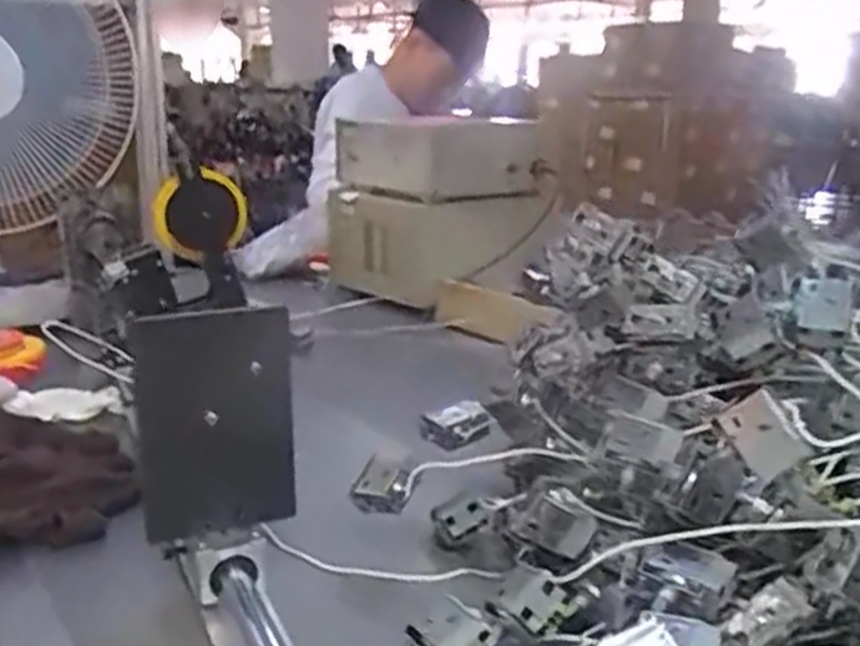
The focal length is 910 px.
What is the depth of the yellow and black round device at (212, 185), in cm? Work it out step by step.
Edge pixels: (151, 214), (248, 214)
Physical size: about 10.5 cm
Size in pixels = 248 - 151 = 97 px
Distance from the camera = focal length * physical size / size in pixels = 910 * 10.5 / 97 = 98.5 cm
